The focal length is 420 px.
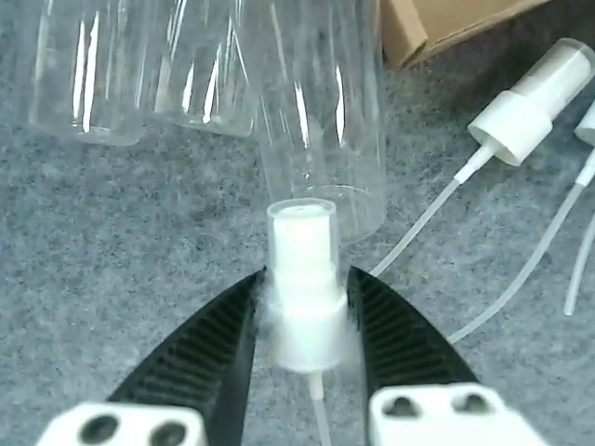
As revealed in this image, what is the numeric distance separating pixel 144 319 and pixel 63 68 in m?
0.11

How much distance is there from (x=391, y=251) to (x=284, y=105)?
74mm

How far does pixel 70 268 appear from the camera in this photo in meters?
0.19

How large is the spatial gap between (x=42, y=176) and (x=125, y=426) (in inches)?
5.79

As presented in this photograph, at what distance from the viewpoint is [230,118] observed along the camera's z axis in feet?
0.56

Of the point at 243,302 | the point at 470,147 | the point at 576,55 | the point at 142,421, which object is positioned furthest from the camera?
the point at 470,147

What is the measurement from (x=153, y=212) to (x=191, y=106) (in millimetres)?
48

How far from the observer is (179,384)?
0.279 feet

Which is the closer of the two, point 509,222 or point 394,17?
point 394,17

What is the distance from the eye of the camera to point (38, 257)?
190 mm

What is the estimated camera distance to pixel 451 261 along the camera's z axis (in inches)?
6.86

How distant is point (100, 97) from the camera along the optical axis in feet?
0.56

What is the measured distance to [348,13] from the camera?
15.8cm

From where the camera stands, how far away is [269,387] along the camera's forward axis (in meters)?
0.19

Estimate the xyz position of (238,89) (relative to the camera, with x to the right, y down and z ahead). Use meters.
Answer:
(-0.023, -0.053, 0.167)

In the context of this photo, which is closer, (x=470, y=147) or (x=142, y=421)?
(x=142, y=421)

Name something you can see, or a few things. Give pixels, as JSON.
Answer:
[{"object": "clear bottle", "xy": [315, 122]}]

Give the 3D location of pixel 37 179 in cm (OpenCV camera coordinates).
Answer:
(-11.2, -1.9, 18.2)
